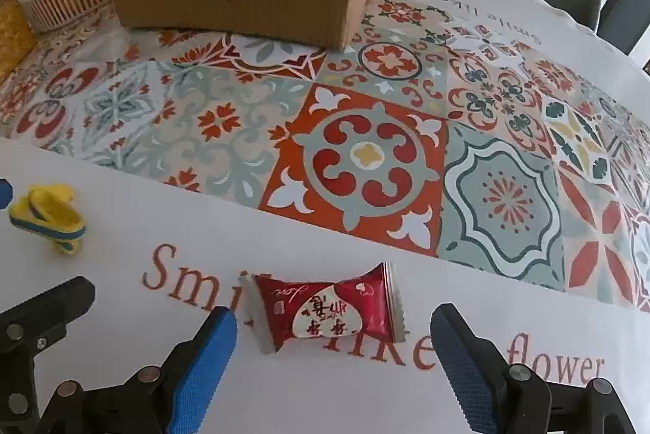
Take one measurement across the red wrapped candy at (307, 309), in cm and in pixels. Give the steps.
Physical size ≈ 6.4 cm
Endpoints: (254, 315), (400, 301)
Size in pixels = √((400 − 254)² + (315 − 301)²) = 147 px
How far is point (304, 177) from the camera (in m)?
0.17
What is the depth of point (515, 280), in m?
0.15
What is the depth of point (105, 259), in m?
0.14
